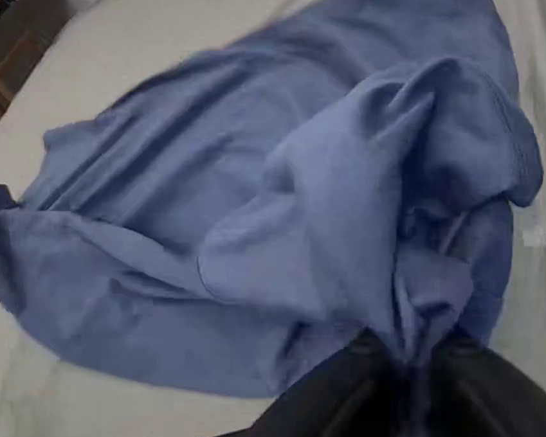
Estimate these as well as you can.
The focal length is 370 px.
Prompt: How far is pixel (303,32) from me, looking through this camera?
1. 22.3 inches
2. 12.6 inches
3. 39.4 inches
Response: 2

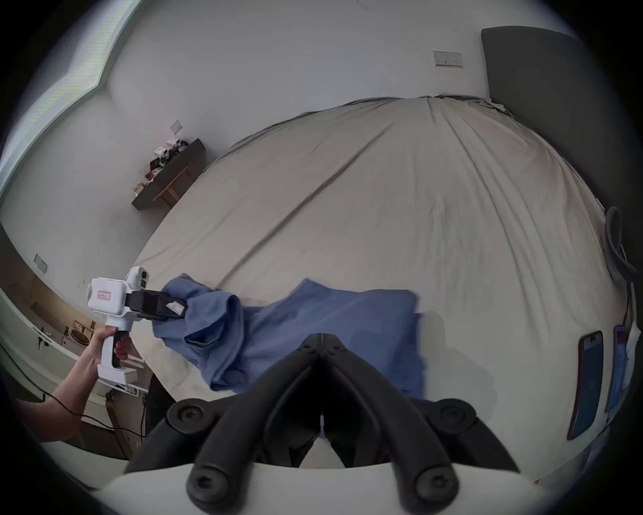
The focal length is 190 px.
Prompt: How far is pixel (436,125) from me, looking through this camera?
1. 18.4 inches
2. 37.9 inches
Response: 1

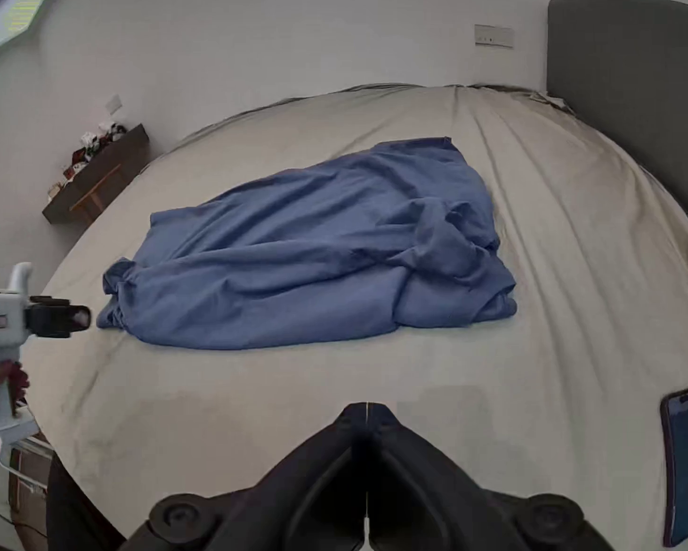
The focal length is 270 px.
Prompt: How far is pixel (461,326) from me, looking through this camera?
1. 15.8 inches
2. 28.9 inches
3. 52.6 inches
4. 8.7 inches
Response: 4

